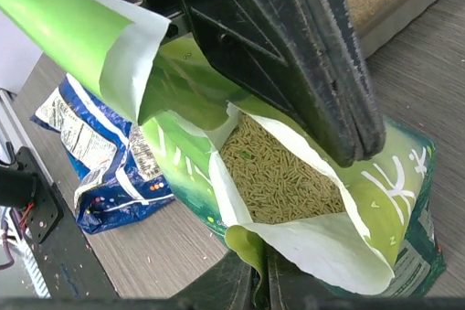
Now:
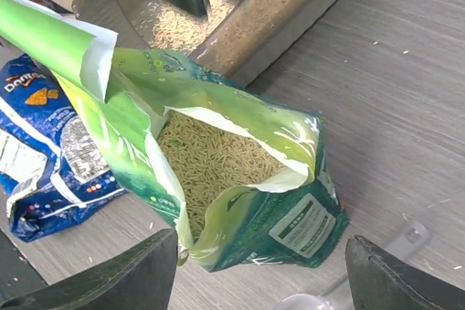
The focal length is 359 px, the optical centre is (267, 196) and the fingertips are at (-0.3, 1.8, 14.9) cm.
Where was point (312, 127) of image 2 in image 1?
[418, 165]
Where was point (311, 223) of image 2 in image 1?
[401, 273]
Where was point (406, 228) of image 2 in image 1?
out of view
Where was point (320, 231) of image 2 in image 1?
[409, 282]
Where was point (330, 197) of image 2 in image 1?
[428, 240]
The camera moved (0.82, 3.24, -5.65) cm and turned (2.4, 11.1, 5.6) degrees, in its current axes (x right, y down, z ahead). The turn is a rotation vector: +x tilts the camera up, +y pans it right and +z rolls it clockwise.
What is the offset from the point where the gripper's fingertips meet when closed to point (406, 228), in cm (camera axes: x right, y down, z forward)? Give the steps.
In image 1: out of view, so can't triangulate
Depth by eye ≈ 32.5 cm
Right of the camera = (x - centre x) * depth / focal length = (406 - 267) * 32.5 / 359 = 12.6 cm
Down from the camera = (y - centre y) * depth / focal length = (228 - 196) * 32.5 / 359 = 2.9 cm
From the fingertips = (right, down, depth) - fingertips = (12.6, 2.9, 32.5) - (-0.3, 1.8, 14.9) = (12.9, 1.1, 17.6) cm
Would closing now pinch that exact spot? no
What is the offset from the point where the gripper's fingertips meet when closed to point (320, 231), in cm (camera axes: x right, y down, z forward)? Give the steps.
In image 1: (409, 282)
Lens distortion: small
Without the rotation = (409, 282) rotated by (-2.4, -11.1, -5.6) degrees = (342, 282)
Shift in y = 282 - 231 = 51 px
Pixels from centre = 282 - 196 = 86 px
Depth = (focal length * move down - pixels from centre * move ahead) / shift = (359 * 3.24 - 86 * (-5.65)) / 51 = (1163.16 - (-485.9)) / 51 = 1649.06 / 51 = 32.3 cm
Right of the camera = (x - centre x) * depth / focal length = (320 - 267) * 32.3 / 359 = 4.8 cm
Down from the camera = (y - centre y) * depth / focal length = (231 - 196) * 32.3 / 359 = 3.1 cm
From the fingertips = (right, down, depth) - fingertips = (4.8, 3.1, 32.3) - (-0.3, 1.8, 14.9) = (5.1, 1.3, 17.4) cm
Would closing now pinch that exact spot? no
